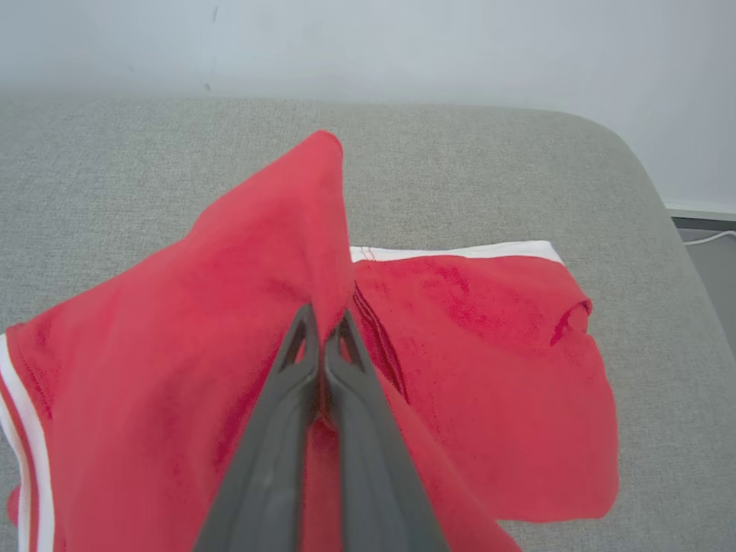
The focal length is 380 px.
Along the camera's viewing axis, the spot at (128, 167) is 267 millimeters out.
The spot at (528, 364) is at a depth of 216 millimeters.
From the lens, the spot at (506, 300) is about 222 millimeters away.
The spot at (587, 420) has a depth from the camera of 213 millimeters.
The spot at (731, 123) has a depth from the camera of 550 millimeters.
